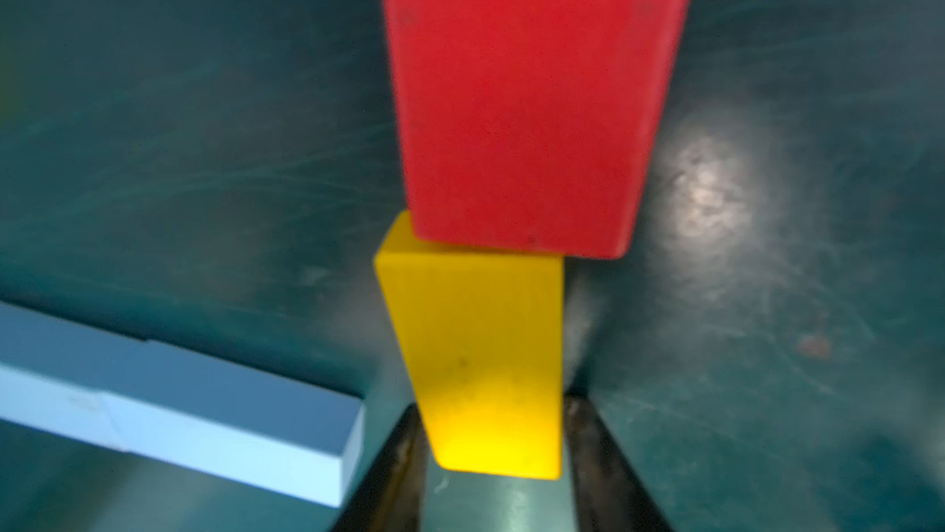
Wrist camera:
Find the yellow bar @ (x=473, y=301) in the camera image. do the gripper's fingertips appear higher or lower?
lower
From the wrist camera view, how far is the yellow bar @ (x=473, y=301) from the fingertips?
0.052 metres
